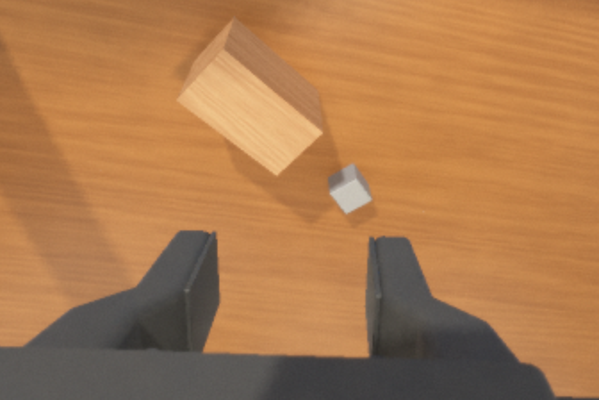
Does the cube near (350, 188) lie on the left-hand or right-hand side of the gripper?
Right

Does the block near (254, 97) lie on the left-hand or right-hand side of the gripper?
Left

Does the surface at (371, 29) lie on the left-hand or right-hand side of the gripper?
Right

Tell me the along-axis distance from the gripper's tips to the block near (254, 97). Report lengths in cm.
About 26.7 cm

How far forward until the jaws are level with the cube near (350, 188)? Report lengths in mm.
About 350 mm

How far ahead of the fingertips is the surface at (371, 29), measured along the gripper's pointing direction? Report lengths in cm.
About 35.5 cm

